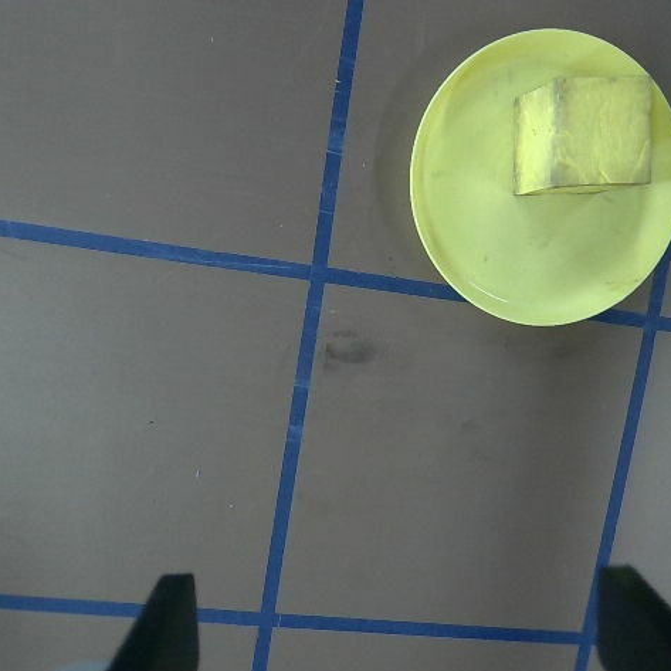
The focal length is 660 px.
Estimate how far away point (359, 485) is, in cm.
44.6
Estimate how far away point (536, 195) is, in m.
0.432
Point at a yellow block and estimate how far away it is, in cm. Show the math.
Pixel: (582, 134)
Edges: (514, 135), (650, 127)
Span in the image = sqrt((650 - 514)^2 + (135 - 127)^2) = 136 px
Actual span: about 8.0 cm
Distance = focal length * actual span / span in the image = 660 * 8.0 / 136 = 38.8 cm
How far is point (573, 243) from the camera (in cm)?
43.9
